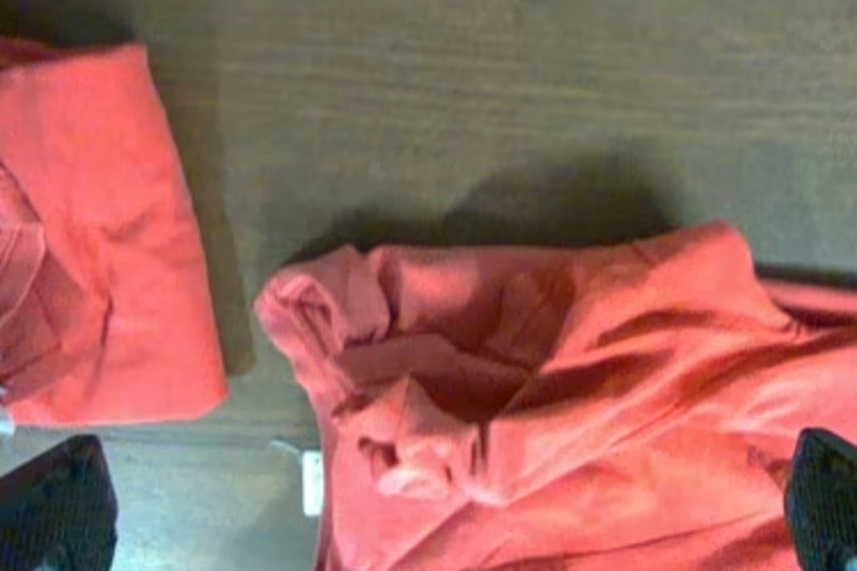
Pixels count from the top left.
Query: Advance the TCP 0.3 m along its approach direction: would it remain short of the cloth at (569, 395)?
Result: no
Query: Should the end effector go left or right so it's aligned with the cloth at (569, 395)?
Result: right
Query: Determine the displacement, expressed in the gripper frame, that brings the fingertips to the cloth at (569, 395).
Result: 0.046 m to the right, then 0.128 m down, then 0.167 m forward
